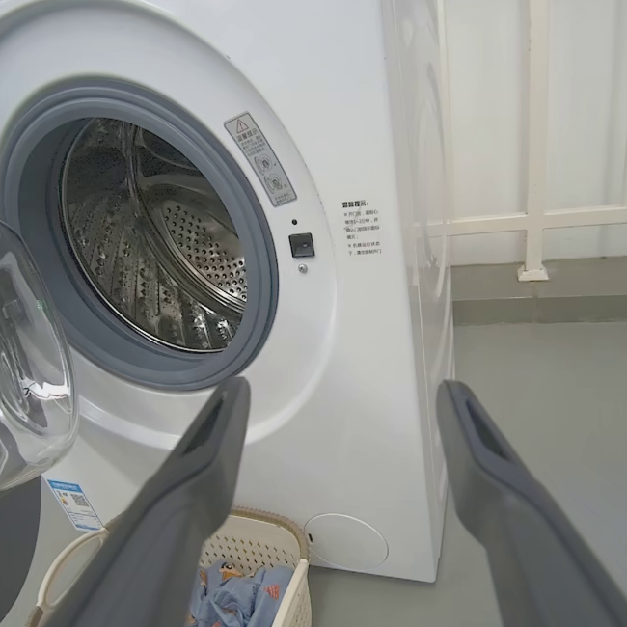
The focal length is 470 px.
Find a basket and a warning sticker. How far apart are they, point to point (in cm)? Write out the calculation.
Basket: pixel (258, 540), depth ≈ 57.4 cm
Warning sticker: pixel (240, 125), depth ≈ 38.6 cm
Offset in the image plane ≈ 42.9 cm
Depth offset = 57.4 - 38.6 = 18.8 cm
Total distance = sqrt(offset in the image plane^2 + depth offset^2) = sqrt(42.9^2 + 18.8^2) = 46.8 cm
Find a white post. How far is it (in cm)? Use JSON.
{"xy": [532, 273], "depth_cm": 113.2}
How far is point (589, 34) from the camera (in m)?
0.922
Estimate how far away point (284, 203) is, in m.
0.408
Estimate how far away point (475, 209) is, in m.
1.142
